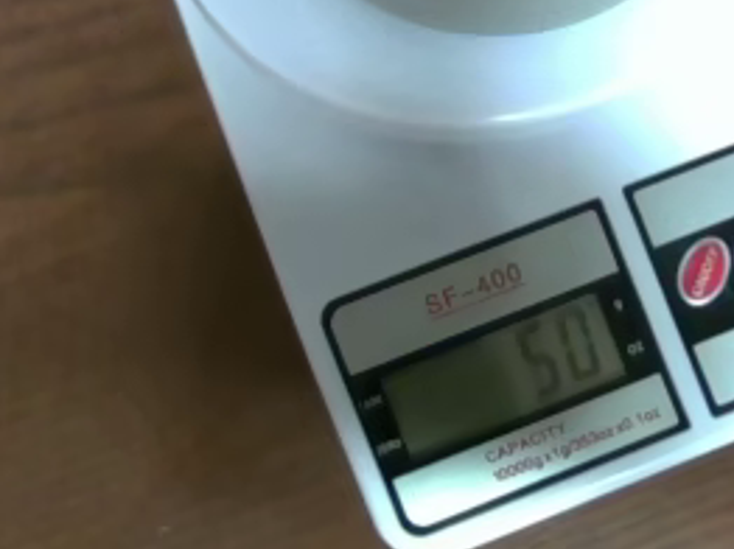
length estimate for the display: 2 in
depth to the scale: 8 in
